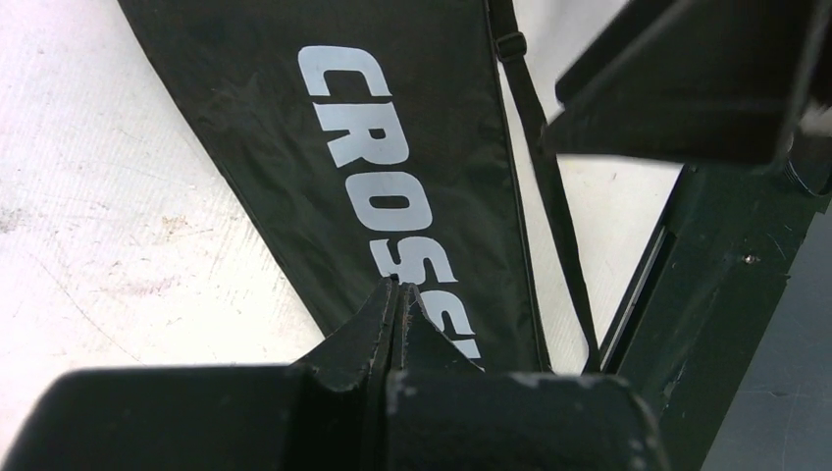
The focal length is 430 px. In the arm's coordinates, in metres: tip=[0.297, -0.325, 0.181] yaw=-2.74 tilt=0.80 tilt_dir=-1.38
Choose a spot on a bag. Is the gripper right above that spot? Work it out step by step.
Bag: pixel (337, 93)
Where the gripper would land: (364, 242)
Error right in the picture ≈ -0.017 m
Error up in the picture ≈ 0.098 m
Picture right, in the arm's axes = (cos(yaw), sin(yaw)) = (cos(-2.74), sin(-2.74)) = (-0.920, -0.391)
Picture up, in the arm's axes = (-sin(yaw), cos(yaw)) = (0.391, -0.920)
Move = error right × picture right + error up × picture up = -0.017 × (-0.920, -0.391) + 0.098 × (0.391, -0.920) = (0.054, -0.084) m
Goal = tip + move = (0.297, -0.325) + (0.054, -0.084) = (0.351, -0.409) m
Distance to move = √(0.054² + (-0.084)²) = 0.100 m
Lined up (within 0.02 m)? 0.100 ≥ 0.02, so no
